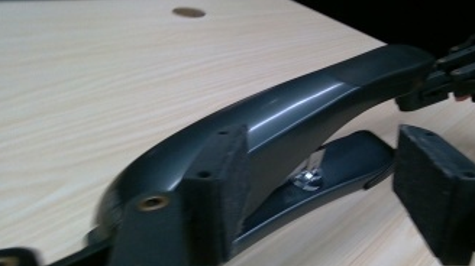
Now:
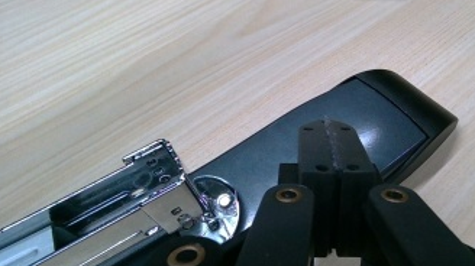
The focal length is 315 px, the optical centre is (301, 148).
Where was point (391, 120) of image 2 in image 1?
[382, 150]
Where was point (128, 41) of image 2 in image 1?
[213, 91]
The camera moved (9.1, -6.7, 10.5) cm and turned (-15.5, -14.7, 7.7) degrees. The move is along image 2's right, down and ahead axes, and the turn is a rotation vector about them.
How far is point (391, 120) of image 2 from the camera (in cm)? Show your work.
Match in image 1: (382, 150)
Lens distortion: small
Without the rotation = (382, 150) rotated by (15.5, 14.7, -7.7) degrees = (476, 39)
Parallax in x = 476 - 391 = 85 px
Pixels from centre = 476 - 301 = 175 px
Depth = (focal length × move right - pixels from centre × move ahead) / parallax = (315 × 9.1 - 175 × 10.5) / 85 = (2866.5 - 1837.5) / 85 = 1029 / 85 = 12.1 cm
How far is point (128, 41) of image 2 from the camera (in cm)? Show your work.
Match in image 1: (213, 91)
Lens distortion: small
Without the rotation = (213, 91) rotated by (15.5, 14.7, -7.7) degrees = (279, 8)
Parallax in x = 279 - 128 = 151 px
Pixels from centre = 279 - 301 = -22 px
Depth = (focal length × move right - pixels from centre × move ahead) / parallax = (315 × 9.1 - (-22) × 10.5) / 151 = (2866.5 - (-231)) / 151 = 3097.5 / 151 = 20.5 cm
